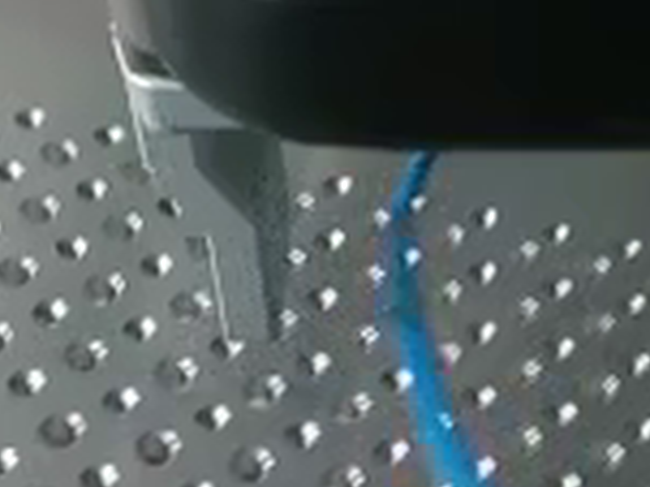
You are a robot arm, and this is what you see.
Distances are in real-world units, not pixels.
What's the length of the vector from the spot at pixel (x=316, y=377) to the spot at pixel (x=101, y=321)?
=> Best guess: 5.0 cm.
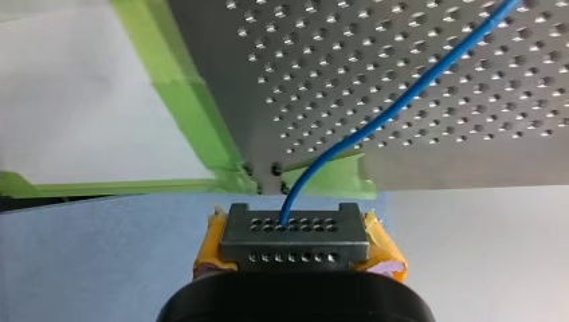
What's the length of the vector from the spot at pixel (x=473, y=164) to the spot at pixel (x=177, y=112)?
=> Best guess: 25.6 cm.
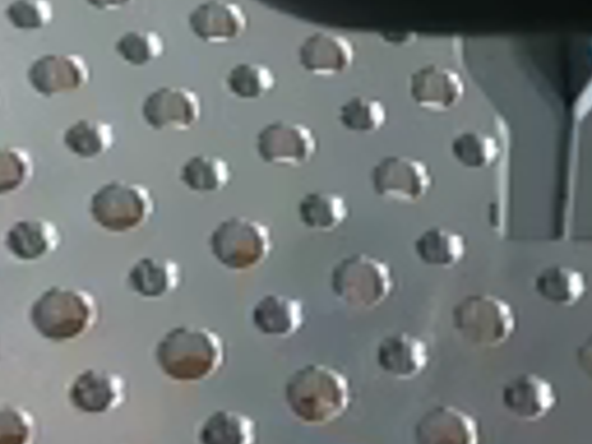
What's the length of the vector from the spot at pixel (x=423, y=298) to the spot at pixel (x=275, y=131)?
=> Best guess: 4.0 cm.
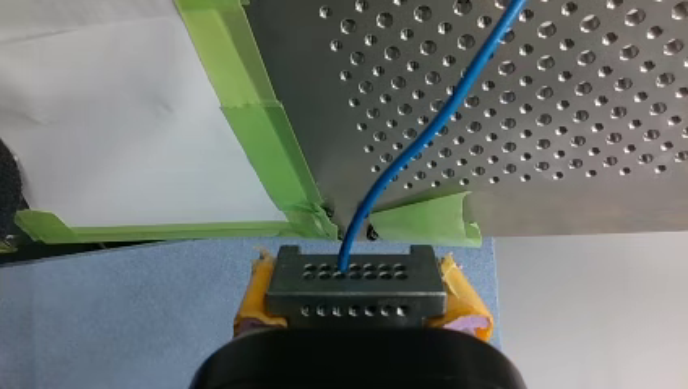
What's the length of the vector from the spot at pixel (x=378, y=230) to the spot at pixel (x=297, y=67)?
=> Best guess: 16.0 cm.
